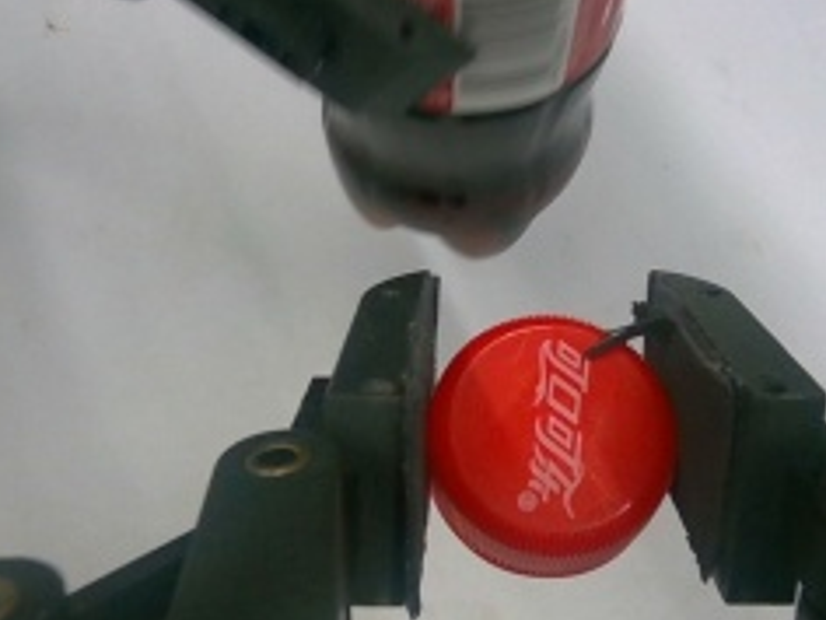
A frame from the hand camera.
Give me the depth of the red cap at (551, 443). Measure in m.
0.075m

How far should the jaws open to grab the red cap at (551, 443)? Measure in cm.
2.5cm

